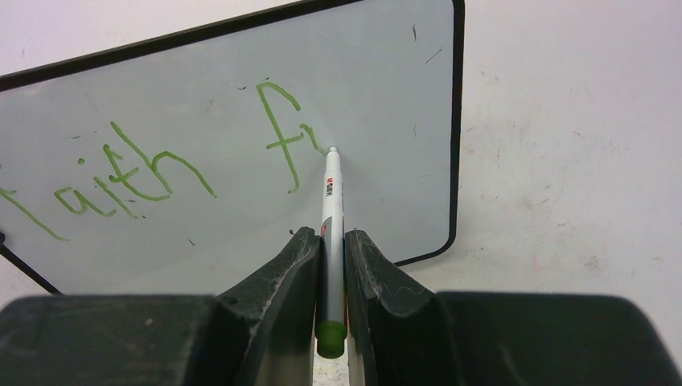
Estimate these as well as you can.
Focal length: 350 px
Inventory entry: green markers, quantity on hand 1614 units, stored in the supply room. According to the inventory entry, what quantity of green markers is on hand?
The quantity of green markers on hand is 1614 units.

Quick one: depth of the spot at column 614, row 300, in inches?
1.3

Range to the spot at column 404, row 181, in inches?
8.8

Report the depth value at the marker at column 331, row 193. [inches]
6.7

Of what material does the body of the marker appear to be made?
The body of the marker appears to be made of plastic.

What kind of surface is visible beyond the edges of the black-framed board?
A pale, speckled surface

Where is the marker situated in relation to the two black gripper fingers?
The marker is situated between the two black gripper fingers.

